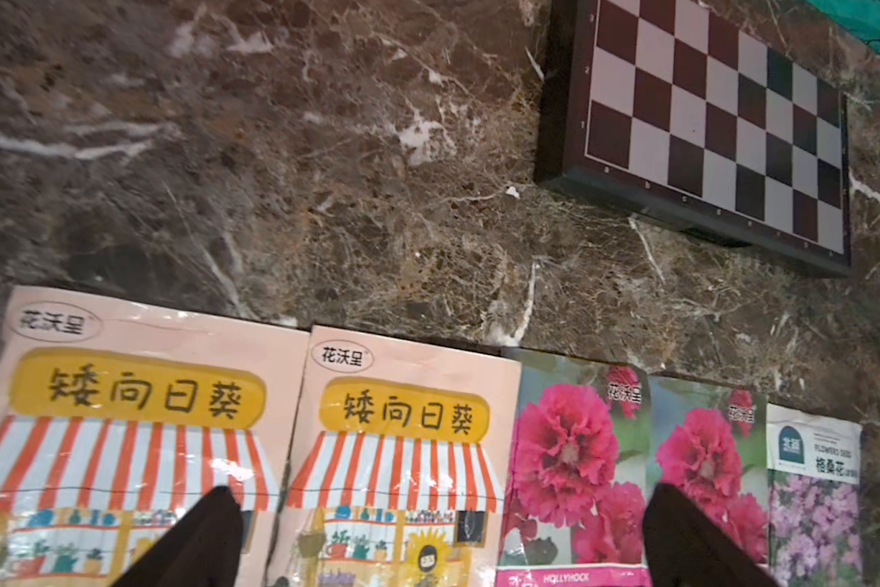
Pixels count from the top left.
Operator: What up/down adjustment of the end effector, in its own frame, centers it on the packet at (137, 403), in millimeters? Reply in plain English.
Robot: The TCP, moving up or down in the tool frame to center on the packet at (137, 403), needs to go 54 mm down.
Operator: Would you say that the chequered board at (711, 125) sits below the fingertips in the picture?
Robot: No.
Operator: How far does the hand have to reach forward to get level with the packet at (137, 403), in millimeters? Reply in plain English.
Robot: I'd say 81 mm.
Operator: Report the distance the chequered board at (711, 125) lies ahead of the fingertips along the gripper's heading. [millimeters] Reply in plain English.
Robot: Something like 254 mm.
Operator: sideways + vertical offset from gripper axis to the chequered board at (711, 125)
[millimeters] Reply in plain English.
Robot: You'd go 181 mm to the right and 5 mm up.
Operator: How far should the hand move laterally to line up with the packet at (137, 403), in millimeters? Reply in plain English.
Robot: Best guess: 120 mm to the left.
